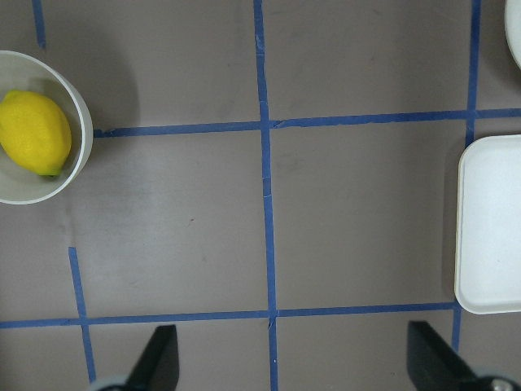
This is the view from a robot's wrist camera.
Would the hand remain short of the bowl at (22, 72) following a 60 centimeters forward move along its axis? Format: JSON
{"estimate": false}
how much left or right till im lined up with the bowl at (22, 72)
(Unit: centimeters) Format: JSON Use signs: + is right.
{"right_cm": -27.4}
In the gripper frame, how far must I translate up or down so I'm aligned with the bowl at (22, 72)? (Unit: centimeters) Format: JSON Count up as positive.
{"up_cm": 16.3}
